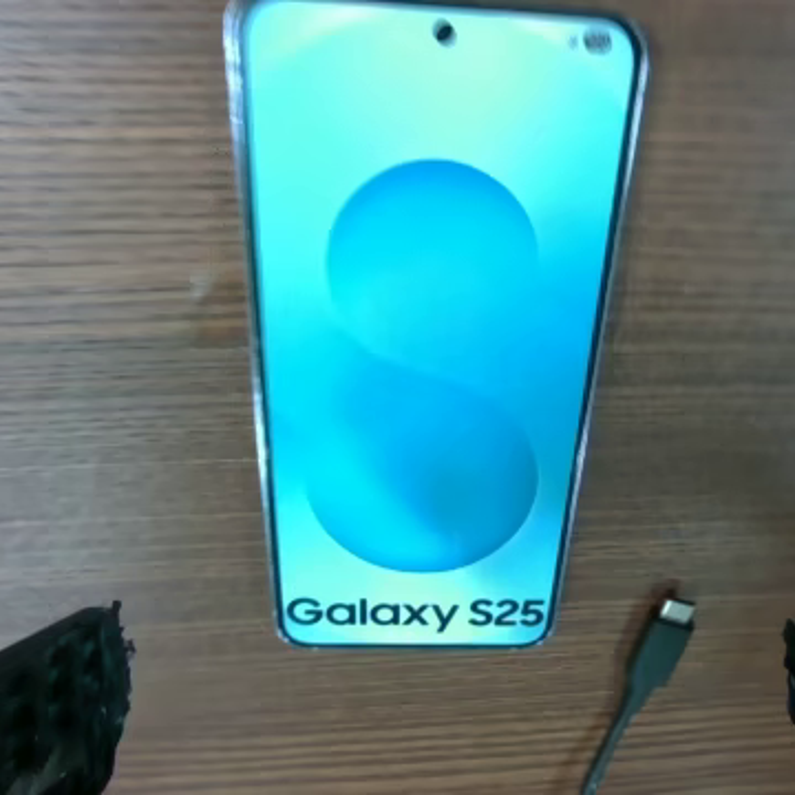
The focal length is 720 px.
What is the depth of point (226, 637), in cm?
18.8
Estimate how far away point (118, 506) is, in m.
0.166
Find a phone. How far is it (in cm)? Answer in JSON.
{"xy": [436, 120], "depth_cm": 12.8}
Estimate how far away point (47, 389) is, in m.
0.152
